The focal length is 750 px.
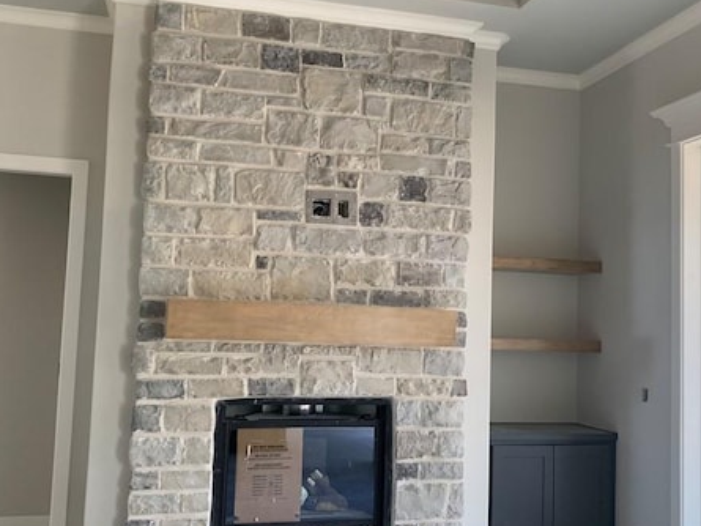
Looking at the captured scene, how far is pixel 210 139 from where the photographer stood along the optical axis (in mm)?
3561

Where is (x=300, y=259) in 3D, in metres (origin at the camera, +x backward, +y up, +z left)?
(-3.61, 0.02, 0.24)

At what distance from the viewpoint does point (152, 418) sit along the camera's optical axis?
341 centimetres

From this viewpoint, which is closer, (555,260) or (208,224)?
(208,224)

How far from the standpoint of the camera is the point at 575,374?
177 inches

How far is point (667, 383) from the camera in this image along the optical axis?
3680 millimetres

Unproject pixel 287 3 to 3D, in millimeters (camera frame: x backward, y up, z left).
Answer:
(-3650, 1253, 303)

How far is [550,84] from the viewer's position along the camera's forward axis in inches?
180

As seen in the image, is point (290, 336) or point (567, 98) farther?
point (567, 98)

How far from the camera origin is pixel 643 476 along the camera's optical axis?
382 cm

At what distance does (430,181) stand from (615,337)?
1388 mm

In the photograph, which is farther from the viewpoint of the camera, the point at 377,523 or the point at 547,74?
the point at 547,74

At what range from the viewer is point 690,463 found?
3522mm

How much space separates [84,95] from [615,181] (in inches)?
115

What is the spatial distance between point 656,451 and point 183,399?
234 cm

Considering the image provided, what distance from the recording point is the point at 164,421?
11.2 ft

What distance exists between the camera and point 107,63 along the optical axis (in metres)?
3.98

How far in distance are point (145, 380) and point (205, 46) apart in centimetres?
158

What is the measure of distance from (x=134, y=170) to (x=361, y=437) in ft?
5.53

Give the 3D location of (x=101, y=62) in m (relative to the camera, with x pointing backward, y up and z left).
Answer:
(-3.97, 1.05, 1.30)

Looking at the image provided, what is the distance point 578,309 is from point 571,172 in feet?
2.78
